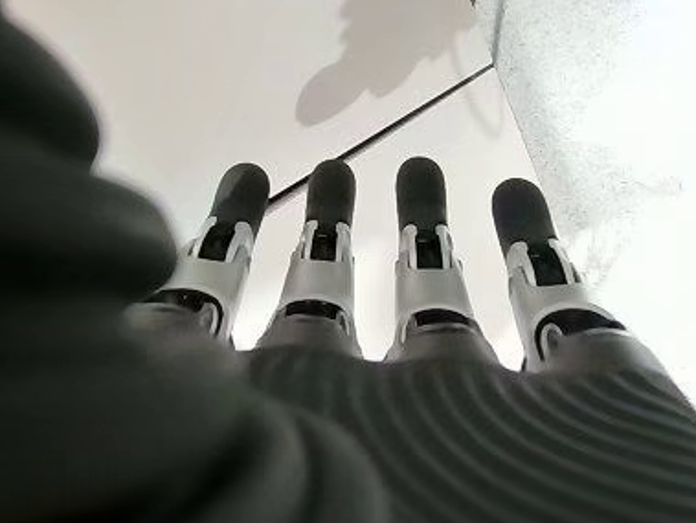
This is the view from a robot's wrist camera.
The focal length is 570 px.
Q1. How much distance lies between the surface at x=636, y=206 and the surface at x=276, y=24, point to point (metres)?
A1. roughly 0.420 metres

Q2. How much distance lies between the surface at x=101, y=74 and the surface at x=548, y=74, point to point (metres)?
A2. roughly 0.458 metres

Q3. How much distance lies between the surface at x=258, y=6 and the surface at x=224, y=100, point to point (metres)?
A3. roughly 0.064 metres

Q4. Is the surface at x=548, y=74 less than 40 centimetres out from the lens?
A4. No

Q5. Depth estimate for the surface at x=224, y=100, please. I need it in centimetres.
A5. The camera is 21.7 centimetres from the surface at x=224, y=100.

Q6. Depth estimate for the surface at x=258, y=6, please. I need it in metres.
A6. It's roughly 0.250 metres from the lens.

